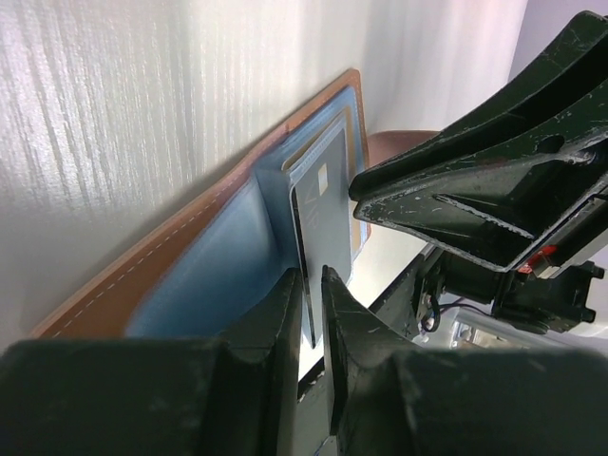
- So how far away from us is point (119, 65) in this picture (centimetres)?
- around 8 centimetres
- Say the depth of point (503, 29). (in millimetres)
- around 447 millimetres
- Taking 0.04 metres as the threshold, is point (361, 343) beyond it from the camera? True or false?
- true
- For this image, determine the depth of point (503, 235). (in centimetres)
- around 18 centimetres
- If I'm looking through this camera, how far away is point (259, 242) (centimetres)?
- around 13 centimetres
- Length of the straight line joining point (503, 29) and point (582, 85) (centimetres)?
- around 37 centimetres
